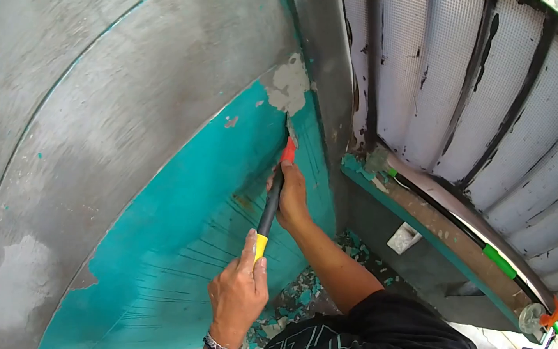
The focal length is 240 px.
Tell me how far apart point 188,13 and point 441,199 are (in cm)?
66.3

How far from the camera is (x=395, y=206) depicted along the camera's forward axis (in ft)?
2.079

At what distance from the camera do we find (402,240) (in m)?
1.096

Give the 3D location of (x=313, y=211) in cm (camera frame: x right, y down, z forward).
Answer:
(12.8, 13.6, 87.7)

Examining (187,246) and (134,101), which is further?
(187,246)

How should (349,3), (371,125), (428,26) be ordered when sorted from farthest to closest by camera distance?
1. (371,125)
2. (349,3)
3. (428,26)

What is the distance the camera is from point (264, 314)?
1.340 metres

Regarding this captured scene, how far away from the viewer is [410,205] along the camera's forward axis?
0.590 m

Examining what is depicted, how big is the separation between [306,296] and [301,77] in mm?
1317

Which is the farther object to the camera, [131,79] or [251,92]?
[251,92]

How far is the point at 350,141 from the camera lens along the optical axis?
2.266ft

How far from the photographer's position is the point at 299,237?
406 mm

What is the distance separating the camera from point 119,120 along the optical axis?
0.240 metres

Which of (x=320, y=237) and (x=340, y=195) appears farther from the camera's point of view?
(x=340, y=195)

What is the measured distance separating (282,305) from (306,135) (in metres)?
1.206

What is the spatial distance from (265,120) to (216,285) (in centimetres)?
30.0

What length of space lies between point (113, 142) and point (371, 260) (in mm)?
1471

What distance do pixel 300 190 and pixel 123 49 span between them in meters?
0.343

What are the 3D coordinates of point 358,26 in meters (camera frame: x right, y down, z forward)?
(0.145, -0.269, 0.357)

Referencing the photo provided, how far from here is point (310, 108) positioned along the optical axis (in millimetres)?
512

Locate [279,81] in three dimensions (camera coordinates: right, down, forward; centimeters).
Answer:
(0.1, -16.4, 40.3)

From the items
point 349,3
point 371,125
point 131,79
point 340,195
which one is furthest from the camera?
point 340,195

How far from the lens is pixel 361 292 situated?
0.372 metres
